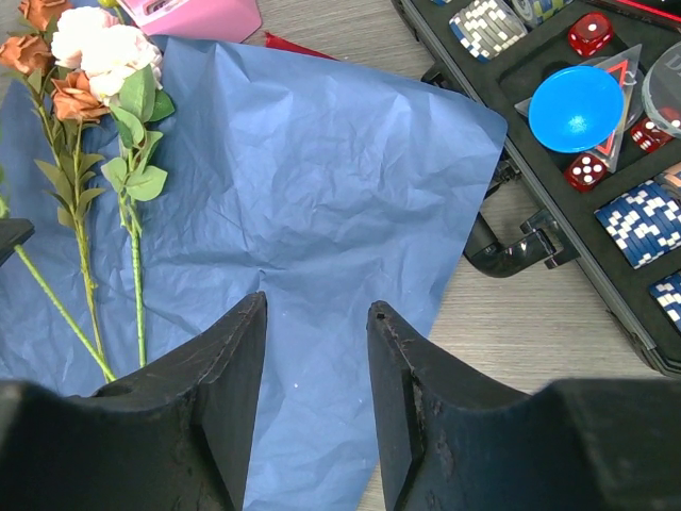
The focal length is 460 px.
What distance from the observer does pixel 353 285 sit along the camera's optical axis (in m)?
0.364

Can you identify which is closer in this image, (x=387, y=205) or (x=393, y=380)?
(x=393, y=380)

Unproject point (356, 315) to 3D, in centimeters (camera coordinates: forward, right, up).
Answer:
(36.4, 1.3, -4.7)

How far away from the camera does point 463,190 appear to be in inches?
12.04

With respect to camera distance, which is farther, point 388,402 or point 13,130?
point 13,130

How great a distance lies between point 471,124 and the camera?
27.2 centimetres

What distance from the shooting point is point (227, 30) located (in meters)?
0.398

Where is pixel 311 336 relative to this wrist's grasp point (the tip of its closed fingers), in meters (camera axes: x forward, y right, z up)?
(0.225, -0.016, -0.049)

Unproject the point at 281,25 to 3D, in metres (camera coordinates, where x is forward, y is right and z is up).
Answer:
(0.407, -0.053, 0.205)

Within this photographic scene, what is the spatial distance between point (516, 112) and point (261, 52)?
18.0cm

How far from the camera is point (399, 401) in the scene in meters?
0.083

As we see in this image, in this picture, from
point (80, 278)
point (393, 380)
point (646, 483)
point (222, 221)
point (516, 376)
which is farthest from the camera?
point (80, 278)

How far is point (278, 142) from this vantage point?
343 mm

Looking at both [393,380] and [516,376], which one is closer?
[393,380]

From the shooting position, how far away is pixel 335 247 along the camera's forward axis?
1.185 feet

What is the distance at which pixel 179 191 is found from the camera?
0.411 m

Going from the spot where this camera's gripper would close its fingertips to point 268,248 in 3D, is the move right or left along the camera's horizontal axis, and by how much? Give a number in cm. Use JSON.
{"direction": "left", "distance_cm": 5.0}

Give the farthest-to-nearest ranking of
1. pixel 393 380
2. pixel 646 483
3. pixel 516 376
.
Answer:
1. pixel 516 376
2. pixel 393 380
3. pixel 646 483

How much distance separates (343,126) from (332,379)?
19.6cm

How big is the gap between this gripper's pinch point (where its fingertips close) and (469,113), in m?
0.176

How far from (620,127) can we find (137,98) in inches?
14.65

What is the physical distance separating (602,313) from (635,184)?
94 mm

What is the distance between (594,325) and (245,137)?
284 millimetres

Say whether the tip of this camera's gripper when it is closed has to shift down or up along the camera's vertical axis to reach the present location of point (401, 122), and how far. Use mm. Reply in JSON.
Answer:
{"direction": "up", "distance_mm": 102}

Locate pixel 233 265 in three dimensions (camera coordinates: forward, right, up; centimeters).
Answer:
(39.6, -9.3, -0.9)

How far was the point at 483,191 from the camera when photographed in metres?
0.303

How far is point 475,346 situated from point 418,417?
0.948ft
